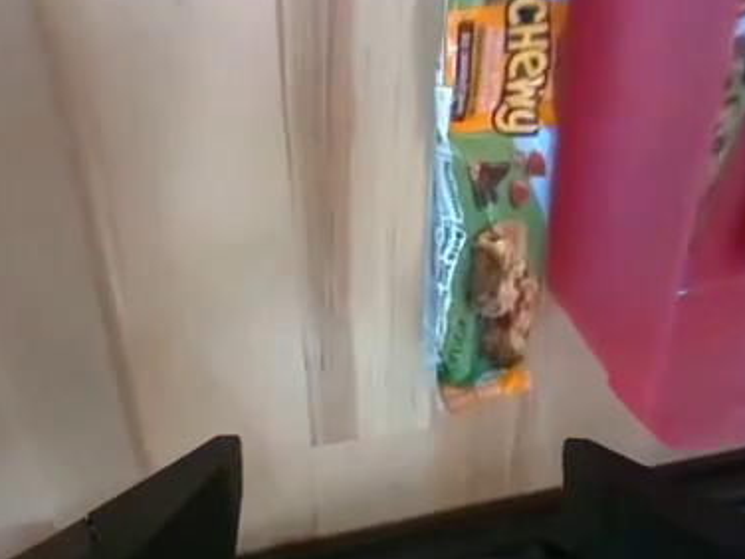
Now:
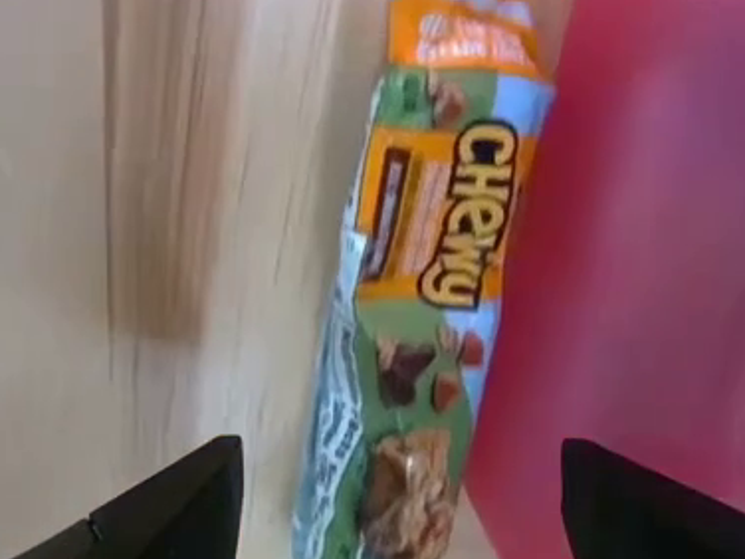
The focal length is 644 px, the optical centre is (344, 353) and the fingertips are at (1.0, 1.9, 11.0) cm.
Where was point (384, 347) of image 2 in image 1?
[472, 165]
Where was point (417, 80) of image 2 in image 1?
out of view
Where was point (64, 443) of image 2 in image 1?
[267, 266]
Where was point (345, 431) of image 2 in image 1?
[454, 241]
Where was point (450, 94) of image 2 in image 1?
out of view
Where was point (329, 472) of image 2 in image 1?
[446, 271]
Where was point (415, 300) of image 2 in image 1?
[491, 131]
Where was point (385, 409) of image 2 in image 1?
[479, 211]
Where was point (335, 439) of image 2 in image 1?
[448, 248]
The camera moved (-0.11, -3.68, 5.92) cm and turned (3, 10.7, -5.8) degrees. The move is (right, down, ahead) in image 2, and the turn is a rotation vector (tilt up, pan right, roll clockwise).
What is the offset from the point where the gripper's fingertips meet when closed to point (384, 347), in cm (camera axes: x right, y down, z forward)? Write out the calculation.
Same point in image 1: (472, 165)
Lens distortion: small
Corrected for the turn = (472, 165) rotated by (-3, -10.7, 5.8) degrees = (365, 212)
Shift in y = 212 - 347 = -135 px
Pixels from centre = 212 - 353 = -141 px
Depth = (focal length · move down - pixels from centre · move ahead) / shift = (644 · (-3.68) - (-141) · 5.92) / (-135) = (-2369.92 - (-834.72)) / (-135) = -1535.2 / (-135) = 11.4 cm
Right of the camera = (x - centre x) · depth / focal length = (384 - 344) · 11.4 / 644 = 0.7 cm
Down from the camera = (y - centre y) · depth / focal length = (347 - 353) · 11.4 / 644 = -0.1 cm
Offset = (right, down, depth) - fingertips = (0.7, -0.1, 11.4) - (1.0, 1.9, 11.0) = (-0.3, -2.0, 0.4) cm
Between the fingers? maybe
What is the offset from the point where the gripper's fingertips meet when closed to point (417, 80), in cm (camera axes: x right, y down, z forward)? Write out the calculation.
Same point in image 1: out of view, so can't triangulate
Depth by eye ≈ 9.6 cm
Right of the camera = (x - centre x) · depth / focal length = (417 - 344) · 9.6 / 644 = 1.1 cm
Down from the camera = (y - centre y) · depth / focal length = (80 - 353) · 9.6 / 644 = -4.1 cm
Offset = (right, down, depth) - fingertips = (1.1, -4.1, 9.6) - (1.0, 1.9, 11.0) = (0.1, -6.0, -1.4) cm
Between the fingers? no
